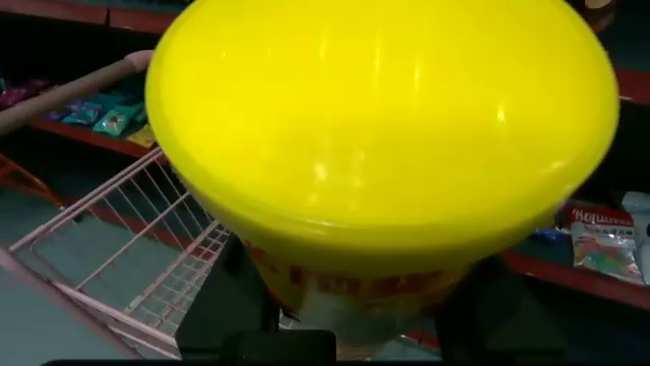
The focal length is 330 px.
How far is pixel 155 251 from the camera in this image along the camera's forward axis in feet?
4.379

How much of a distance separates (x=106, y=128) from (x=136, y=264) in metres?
0.555

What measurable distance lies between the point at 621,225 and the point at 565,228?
0.340 ft

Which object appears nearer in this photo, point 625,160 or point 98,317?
point 98,317

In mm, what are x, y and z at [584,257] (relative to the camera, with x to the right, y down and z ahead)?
(553, 141, 710)

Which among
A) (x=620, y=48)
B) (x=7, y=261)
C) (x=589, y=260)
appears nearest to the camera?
(x=7, y=261)

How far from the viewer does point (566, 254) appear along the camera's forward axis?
72.7 centimetres

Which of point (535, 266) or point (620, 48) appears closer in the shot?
point (620, 48)

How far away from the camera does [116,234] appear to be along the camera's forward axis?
4.765 feet

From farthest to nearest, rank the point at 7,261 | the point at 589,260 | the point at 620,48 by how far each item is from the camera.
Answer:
1. the point at 589,260
2. the point at 620,48
3. the point at 7,261

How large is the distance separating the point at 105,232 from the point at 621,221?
1.812 metres

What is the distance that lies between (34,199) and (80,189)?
33.7 centimetres

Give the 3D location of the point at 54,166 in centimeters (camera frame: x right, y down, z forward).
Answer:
(-135.1, -12.8, 159.2)

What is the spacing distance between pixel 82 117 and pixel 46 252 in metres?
0.672

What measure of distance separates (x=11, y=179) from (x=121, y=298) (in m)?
0.844

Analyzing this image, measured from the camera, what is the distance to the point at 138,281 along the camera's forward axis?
1.269 meters

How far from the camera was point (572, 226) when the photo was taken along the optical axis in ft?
2.465

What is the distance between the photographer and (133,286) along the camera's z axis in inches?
49.51

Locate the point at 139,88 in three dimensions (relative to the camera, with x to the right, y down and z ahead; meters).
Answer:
(-0.712, -0.388, 1.222)

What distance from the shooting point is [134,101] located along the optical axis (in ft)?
3.922

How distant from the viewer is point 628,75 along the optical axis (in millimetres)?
451

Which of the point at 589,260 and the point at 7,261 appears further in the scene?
the point at 589,260

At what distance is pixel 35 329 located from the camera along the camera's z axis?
118.6 centimetres
